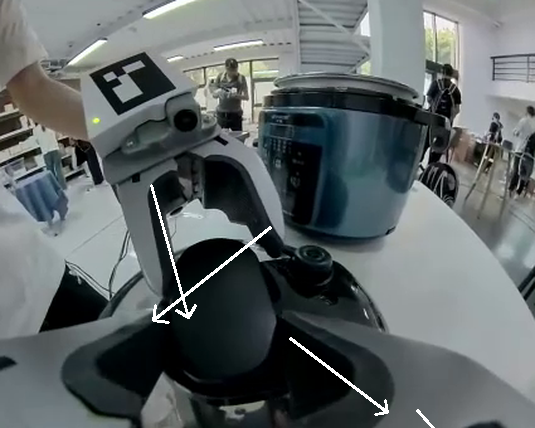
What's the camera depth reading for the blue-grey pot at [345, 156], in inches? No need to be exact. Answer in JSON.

{"result_in": 8}

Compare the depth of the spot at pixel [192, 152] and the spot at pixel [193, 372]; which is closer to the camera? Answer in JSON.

{"result": "spot at pixel [193, 372]"}

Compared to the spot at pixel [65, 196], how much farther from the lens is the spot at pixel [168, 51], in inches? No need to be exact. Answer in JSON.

{"result_in": 83}

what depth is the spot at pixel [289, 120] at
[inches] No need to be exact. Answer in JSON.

{"result_in": 8}

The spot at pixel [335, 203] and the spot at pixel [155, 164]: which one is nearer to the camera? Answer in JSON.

{"result": "spot at pixel [155, 164]"}

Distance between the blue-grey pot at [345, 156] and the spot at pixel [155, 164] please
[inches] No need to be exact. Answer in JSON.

{"result_in": 7}

